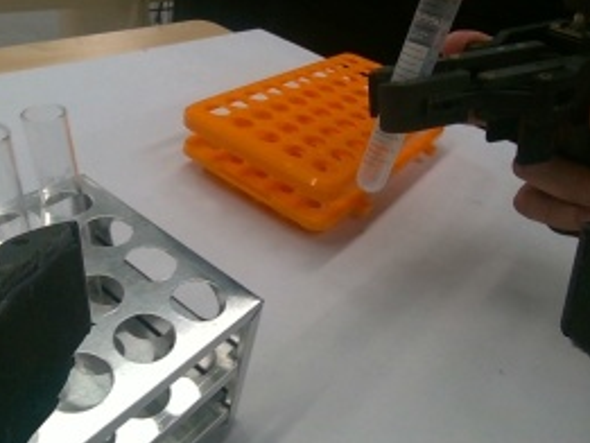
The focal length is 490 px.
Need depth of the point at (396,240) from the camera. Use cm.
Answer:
roughly 34.8 cm
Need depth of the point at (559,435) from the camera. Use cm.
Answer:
roughly 24.6 cm
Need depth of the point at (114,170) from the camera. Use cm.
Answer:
roughly 34.0 cm
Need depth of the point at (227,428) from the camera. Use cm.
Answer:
roughly 20.9 cm
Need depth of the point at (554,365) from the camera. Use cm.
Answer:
roughly 28.4 cm
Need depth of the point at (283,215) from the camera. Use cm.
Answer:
roughly 34.0 cm
